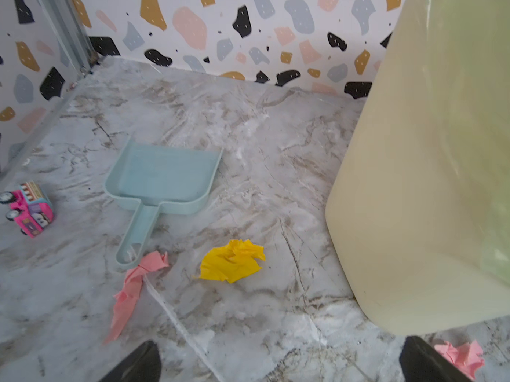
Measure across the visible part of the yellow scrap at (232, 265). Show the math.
Real size ≈ 3.8 cm
Endpoints: (224, 246), (238, 280)
Size in the image = √((238 - 224)² + (280 - 246)²) = 37 px
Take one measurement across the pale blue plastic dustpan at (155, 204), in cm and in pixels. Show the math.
Real size ≈ 10.0 cm
Endpoints: (104, 188), (187, 214)
Size in the image = √((187 - 104)² + (214 - 188)²) = 87 px
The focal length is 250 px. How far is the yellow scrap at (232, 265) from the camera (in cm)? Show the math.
Depth = focal length · real size / size in the image = 250 · 3.8 / 37 = 25.7 cm
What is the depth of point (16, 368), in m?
0.206
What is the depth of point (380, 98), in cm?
17.5
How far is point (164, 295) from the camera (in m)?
0.254
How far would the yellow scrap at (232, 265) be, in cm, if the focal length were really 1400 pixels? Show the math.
Depth = focal length · real size / size in the image = 1400 · 3.8 / 37 = 143.8 cm
